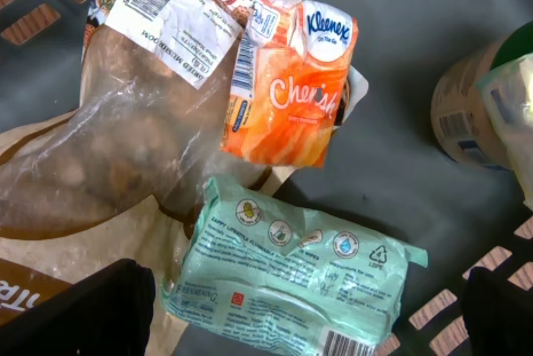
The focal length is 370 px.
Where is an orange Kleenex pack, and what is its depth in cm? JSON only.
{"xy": [299, 40], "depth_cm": 15.6}
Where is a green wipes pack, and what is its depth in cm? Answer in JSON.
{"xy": [288, 285], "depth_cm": 17.8}
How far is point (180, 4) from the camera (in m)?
0.156
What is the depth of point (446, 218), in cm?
21.5
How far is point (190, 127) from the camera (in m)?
0.176
